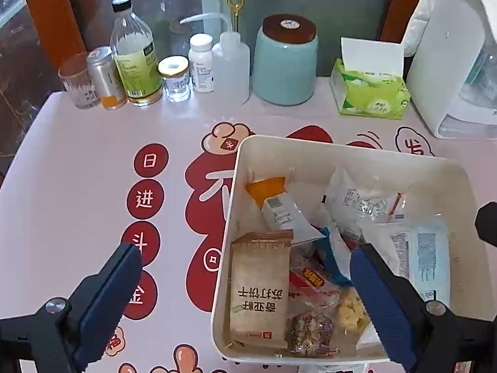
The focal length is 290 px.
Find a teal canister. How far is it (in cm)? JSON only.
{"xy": [284, 61], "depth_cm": 41.7}
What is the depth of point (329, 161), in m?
0.350
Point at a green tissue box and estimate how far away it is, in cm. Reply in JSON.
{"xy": [370, 88], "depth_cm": 43.6}
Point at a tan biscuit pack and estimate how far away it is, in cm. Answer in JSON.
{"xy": [258, 289], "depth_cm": 27.4}
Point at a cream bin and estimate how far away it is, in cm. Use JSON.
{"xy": [338, 150], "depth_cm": 33.2}
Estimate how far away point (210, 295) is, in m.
0.312
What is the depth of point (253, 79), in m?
0.483
